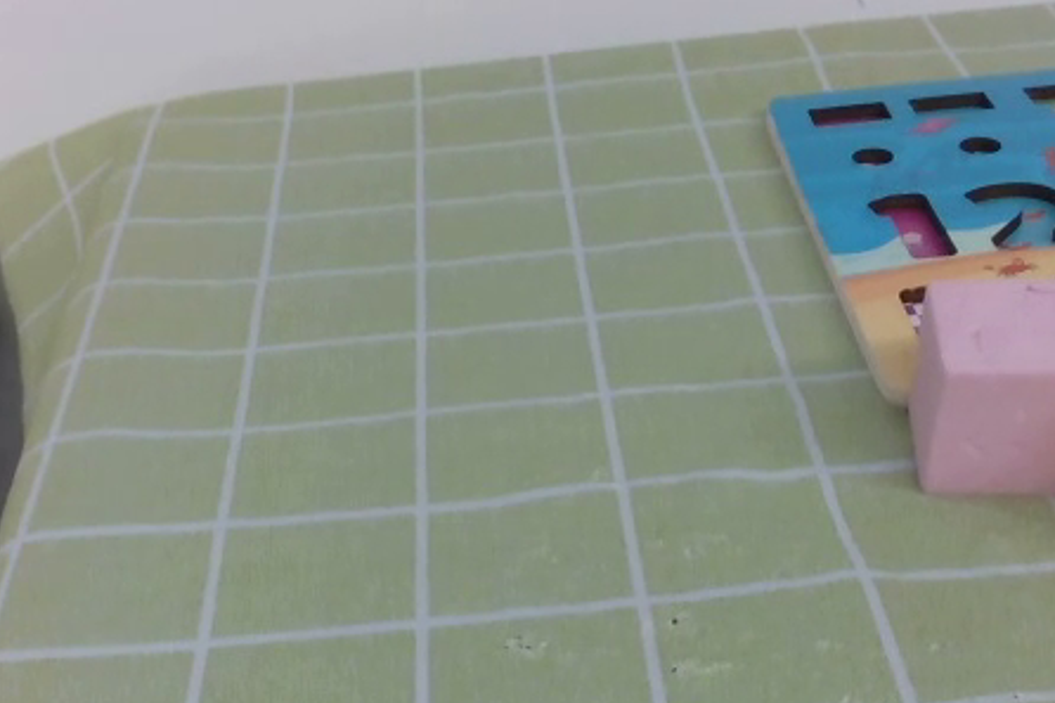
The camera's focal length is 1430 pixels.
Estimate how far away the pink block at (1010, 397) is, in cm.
33.9
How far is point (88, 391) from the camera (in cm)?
41.1
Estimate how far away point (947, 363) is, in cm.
32.6
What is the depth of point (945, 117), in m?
0.50
